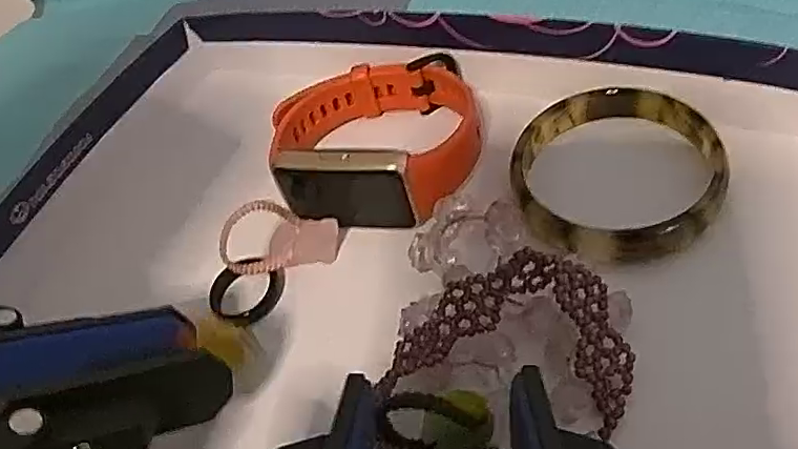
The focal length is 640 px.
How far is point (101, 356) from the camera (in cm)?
13.5
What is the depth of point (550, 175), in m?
0.184
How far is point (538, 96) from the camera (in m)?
0.201
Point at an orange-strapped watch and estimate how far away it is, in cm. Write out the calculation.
Location: (350, 186)
Endpoints: (269, 164), (482, 131)
Size in pixels = √((482 − 269)² + (164 − 131)²) = 216 px
Physical size ≈ 6.1 cm
Depth = focal length × physical size / size in pixels = 640 × 6.1 / 216 = 18.1 cm
